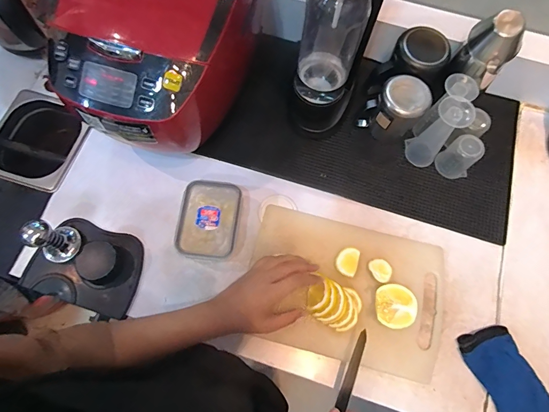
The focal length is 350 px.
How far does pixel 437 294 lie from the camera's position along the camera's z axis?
0.551 meters

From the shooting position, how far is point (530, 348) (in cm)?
52.2

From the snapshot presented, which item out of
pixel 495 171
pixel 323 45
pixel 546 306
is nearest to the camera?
pixel 323 45

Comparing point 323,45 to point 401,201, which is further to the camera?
point 401,201

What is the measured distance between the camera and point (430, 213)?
0.597 meters

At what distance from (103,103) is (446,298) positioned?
1.877 ft

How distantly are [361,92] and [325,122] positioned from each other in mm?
88

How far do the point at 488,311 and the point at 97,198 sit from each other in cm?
66.6

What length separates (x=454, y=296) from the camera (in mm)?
551

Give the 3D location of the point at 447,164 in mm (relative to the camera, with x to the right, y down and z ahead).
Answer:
(298, -72, 602)

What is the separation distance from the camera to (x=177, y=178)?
61.2 cm

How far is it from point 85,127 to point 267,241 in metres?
0.388

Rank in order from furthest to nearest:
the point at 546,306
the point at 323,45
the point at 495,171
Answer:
the point at 495,171
the point at 546,306
the point at 323,45

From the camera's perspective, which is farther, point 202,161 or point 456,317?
point 202,161

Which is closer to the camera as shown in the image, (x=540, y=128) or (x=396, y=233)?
(x=396, y=233)

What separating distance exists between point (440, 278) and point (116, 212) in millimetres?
547

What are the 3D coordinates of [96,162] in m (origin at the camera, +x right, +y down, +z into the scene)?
(-0.314, -0.077, 0.616)

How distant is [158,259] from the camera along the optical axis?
56.3 centimetres

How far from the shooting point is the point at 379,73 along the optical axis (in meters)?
0.603

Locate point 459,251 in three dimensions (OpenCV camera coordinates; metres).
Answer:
(0.303, 0.075, 0.573)

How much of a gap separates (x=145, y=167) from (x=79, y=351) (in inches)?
12.63

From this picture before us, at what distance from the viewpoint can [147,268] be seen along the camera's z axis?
557mm

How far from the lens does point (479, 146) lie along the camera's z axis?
0.557 m
